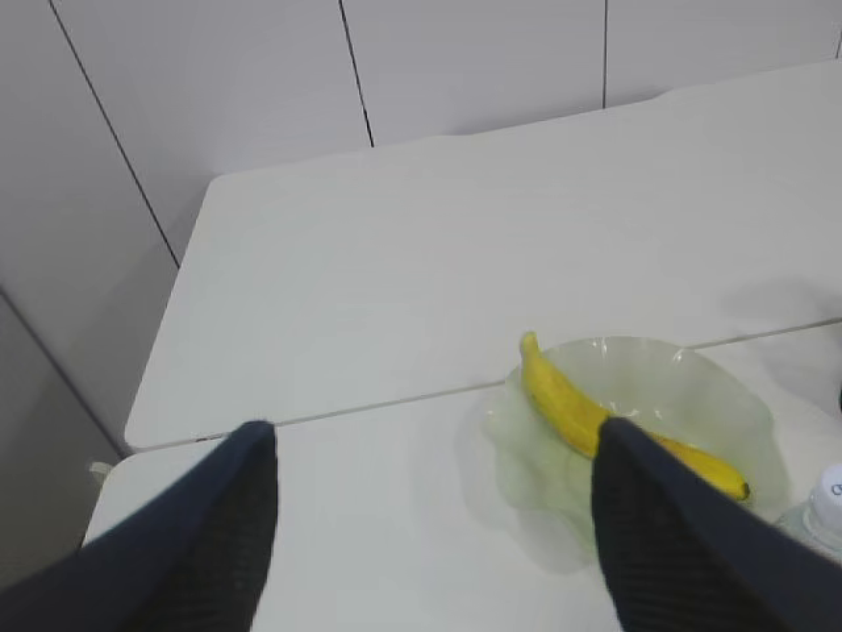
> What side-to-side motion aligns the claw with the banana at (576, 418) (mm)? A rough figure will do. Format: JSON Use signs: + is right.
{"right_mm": 125}
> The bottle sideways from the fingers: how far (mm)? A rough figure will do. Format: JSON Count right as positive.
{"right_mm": 187}
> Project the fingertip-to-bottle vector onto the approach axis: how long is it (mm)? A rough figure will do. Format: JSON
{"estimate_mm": 156}
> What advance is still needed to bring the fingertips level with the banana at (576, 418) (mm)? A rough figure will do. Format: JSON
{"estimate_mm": 369}
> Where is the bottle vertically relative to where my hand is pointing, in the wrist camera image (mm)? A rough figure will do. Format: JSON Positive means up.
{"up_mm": -143}
